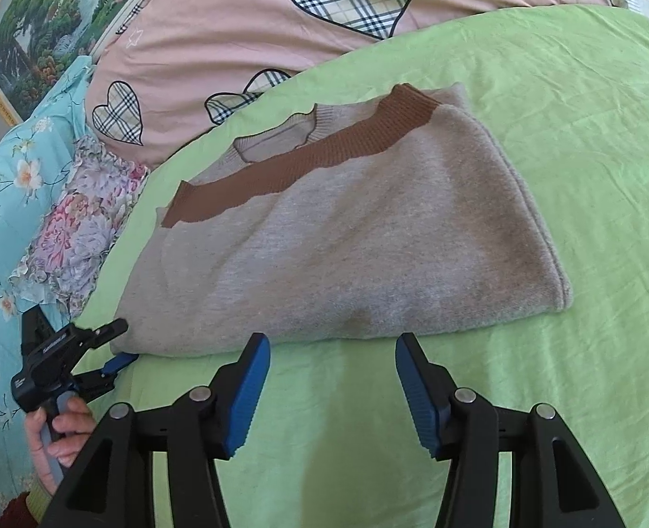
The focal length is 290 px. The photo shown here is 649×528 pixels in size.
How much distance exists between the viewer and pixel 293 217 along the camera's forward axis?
0.758 feet

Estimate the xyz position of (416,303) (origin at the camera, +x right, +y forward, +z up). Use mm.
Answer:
(48, 144, -21)

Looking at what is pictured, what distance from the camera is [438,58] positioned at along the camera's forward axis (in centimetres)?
30.2

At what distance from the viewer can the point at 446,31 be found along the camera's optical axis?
0.314m

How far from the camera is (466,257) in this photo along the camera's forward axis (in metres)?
0.142

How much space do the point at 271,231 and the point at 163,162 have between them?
577 mm

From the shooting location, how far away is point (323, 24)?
36.0 cm

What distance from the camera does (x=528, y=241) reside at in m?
0.119

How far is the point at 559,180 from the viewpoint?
143 mm

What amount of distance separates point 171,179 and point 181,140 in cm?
11.7

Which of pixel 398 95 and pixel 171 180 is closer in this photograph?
pixel 398 95

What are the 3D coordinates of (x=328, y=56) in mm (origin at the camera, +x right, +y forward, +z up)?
(6, 417, 369)

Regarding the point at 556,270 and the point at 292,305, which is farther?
the point at 292,305

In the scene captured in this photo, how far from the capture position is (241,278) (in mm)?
219

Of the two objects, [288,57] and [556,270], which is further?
[288,57]

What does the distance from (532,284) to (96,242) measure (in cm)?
78.5

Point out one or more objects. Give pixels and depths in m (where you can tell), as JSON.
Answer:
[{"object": "brown ribbed band", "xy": [306, 157]}, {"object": "folded grey sweater", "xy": [335, 242], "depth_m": 0.202}, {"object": "pink quilt", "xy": [241, 26], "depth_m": 0.360}, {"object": "floral pillow", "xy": [81, 218]}]

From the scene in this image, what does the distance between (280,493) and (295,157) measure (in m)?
0.320
